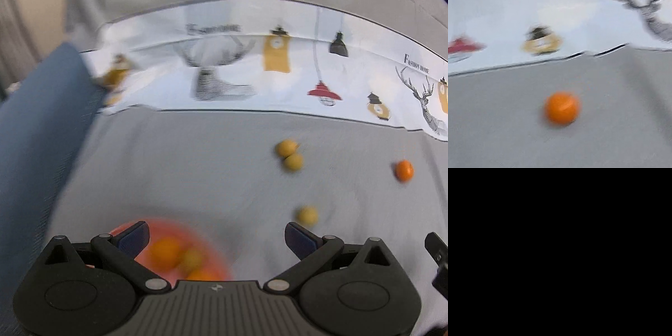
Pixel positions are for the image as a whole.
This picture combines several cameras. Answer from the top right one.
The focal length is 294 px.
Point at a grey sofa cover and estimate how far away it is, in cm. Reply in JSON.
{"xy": [614, 127], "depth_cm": 32.6}
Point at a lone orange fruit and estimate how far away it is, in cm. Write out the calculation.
Position in the image: (561, 109)
Edge pixels: (544, 108), (580, 108)
Size in the image = 580 - 544 = 36 px
True size ≈ 4.1 cm
Distance = focal length · true size / size in the image = 294 · 4.1 / 36 = 33.5 cm
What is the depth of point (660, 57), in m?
0.425
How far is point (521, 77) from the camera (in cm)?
40.9
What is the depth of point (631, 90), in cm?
36.9
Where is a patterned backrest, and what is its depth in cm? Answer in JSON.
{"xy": [537, 10], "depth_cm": 52.9}
